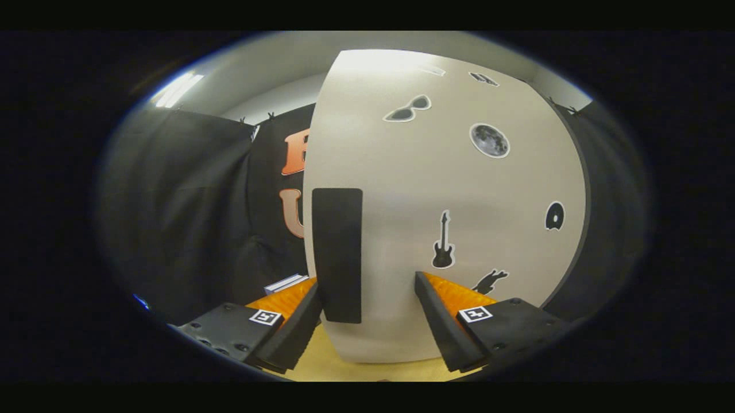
Operator: Need the closer of the cabinet door located at <459, 189> and point <271, 136> to the camera.
Robot: The cabinet door located at <459, 189>
Operator: What's the distance between the cabinet door located at <459, 189> and point <243, 244>? Use cm.
Robot: Approximately 100.3 centimeters
Operator: how far past point <430, 218> is point <254, 249>, depth-wise
Use cm.
Robot: Approximately 65.7 centimeters
Operator: What depth would a depth sensor at the camera report for point <243, 244>? Use cm.
Robot: Approximately 79.5 centimeters
Operator: Check which of point <252, 315> and point <288, 228> is farther from the camera.
Robot: Point <288, 228>
Operator: Is point <374, 203> in excess of 24 centimeters from the lens?
Robot: No
